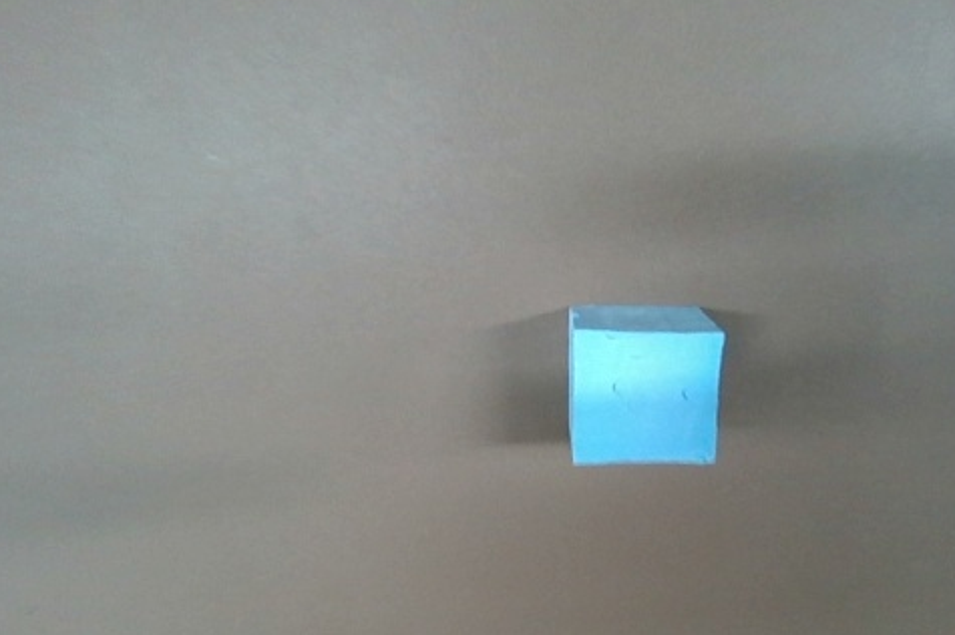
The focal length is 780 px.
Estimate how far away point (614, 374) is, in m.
0.314
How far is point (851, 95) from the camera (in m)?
0.334
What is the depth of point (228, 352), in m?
0.372
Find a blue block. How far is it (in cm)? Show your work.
Pixel: (640, 362)
Opposite edges: (569, 384), (718, 384)
Size in pixels = 718 - 569 = 149 px
Real size ≈ 6.0 cm
Distance from the camera = focal length × real size / size in pixels = 780 × 6.0 / 149 = 31.4 cm
